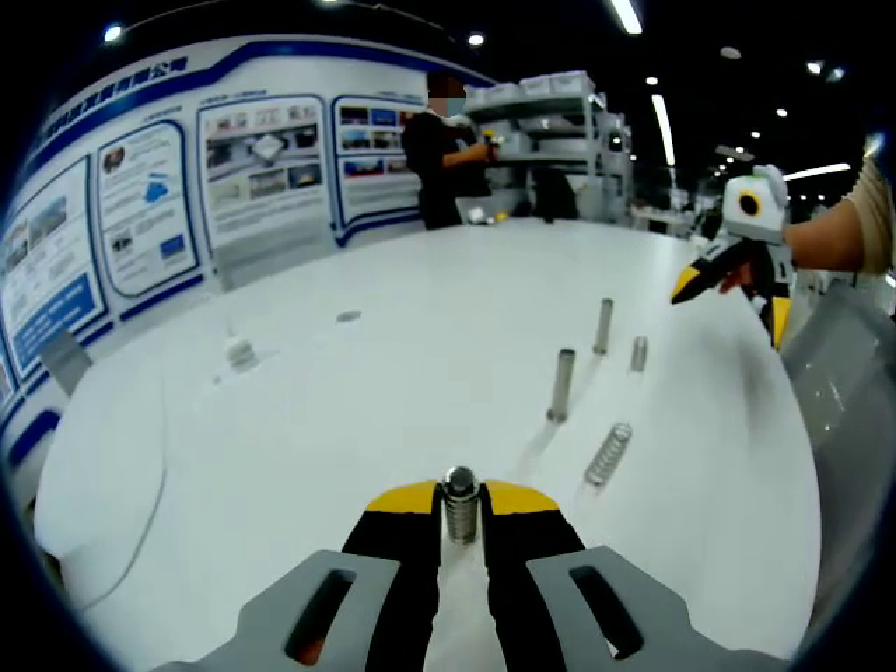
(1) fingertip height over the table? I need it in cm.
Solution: The tool tip's height over the table is 5.1 cm.
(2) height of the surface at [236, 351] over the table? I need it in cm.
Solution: Measured up from the table, the surface at [236, 351] is at 3.2 cm.
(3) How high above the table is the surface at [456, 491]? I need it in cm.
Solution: Relative to the table, the height of the surface at [456, 491] is 5.5 cm.
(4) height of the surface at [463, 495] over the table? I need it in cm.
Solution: Relative to the table, the height of the surface at [463, 495] is 5.4 cm.
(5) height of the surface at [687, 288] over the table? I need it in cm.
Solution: Measured up from the table, the surface at [687, 288] is at 8.4 cm.
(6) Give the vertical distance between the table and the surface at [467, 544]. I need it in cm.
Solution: Relative to the table, the height of the surface at [467, 544] is 0.0 cm.
